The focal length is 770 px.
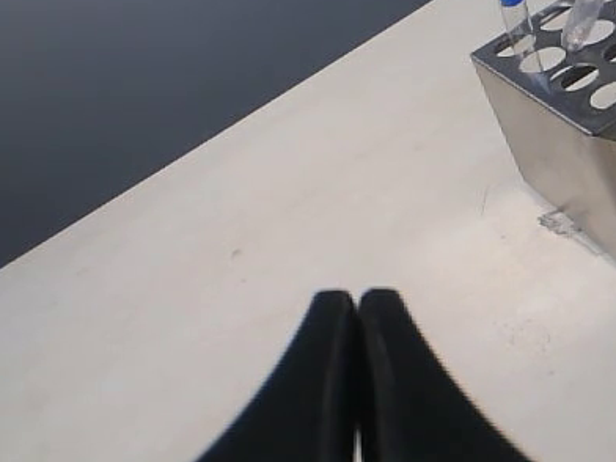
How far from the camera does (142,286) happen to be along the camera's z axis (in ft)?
1.877

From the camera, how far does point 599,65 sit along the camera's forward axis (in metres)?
0.335

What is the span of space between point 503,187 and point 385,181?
0.093m

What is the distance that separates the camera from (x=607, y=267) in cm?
36.6

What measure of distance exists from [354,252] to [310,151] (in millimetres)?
143

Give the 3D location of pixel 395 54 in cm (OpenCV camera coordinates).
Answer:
(7.5, -15.1, 64.9)

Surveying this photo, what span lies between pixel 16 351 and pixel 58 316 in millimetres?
37

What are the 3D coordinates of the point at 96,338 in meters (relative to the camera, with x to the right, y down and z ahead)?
(-0.144, 0.072, 0.552)

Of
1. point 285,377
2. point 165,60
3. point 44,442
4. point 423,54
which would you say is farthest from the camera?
point 165,60

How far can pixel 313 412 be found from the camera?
85 mm

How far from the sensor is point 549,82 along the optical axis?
34.3cm

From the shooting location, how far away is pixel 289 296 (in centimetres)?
47.5

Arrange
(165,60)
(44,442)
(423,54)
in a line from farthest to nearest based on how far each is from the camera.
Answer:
(165,60)
(423,54)
(44,442)

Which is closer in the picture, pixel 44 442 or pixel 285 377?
pixel 285 377

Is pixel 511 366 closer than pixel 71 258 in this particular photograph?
Yes

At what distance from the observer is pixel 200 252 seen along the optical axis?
567mm

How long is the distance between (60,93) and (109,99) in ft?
0.202

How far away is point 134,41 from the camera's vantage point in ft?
3.301

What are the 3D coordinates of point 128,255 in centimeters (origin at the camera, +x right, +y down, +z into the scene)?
(-14.0, 1.8, 61.9)

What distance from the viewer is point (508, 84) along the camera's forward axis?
0.362 meters

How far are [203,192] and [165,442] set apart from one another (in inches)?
9.56

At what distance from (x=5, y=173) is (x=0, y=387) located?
1.868ft

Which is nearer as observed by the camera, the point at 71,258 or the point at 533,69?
the point at 533,69
